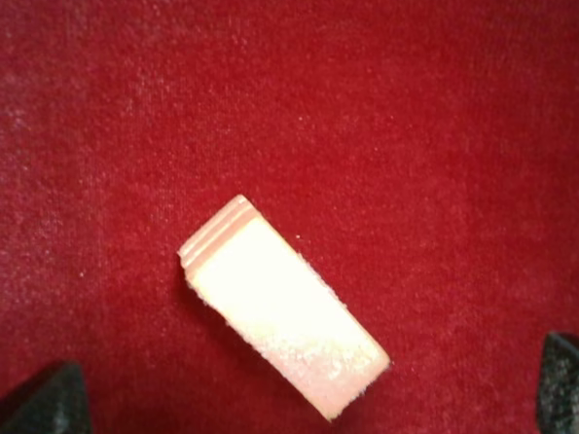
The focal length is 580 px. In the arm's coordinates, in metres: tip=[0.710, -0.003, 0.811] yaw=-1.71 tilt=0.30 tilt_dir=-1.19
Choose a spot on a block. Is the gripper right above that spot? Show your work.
Block: at (243, 269)
Where the gripper would land: (283, 300)
Error right in the picture: about -0.011 m
Error up in the picture: about 0.011 m
Picture right, in the arm's axes = (cos(yaw), sin(yaw)) = (cos(-1.71), sin(-1.71)) = (-0.139, -0.990)
Picture up, in the arm's axes = (-sin(yaw), cos(yaw)) = (0.990, -0.139)
Move = error right * picture right + error up * picture up = -0.011 * (-0.139, -0.990) + 0.011 * (0.990, -0.139) = (0.012, 0.009) m
Target = tip + move = (0.710, -0.003) + (0.012, 0.009) = (0.722, 0.006) m
Distance to move = sqrt(0.012^2 + 0.009^2) = 0.015 m
Lined up (within 0.02 m)? 0.015 < 0.02, so yes
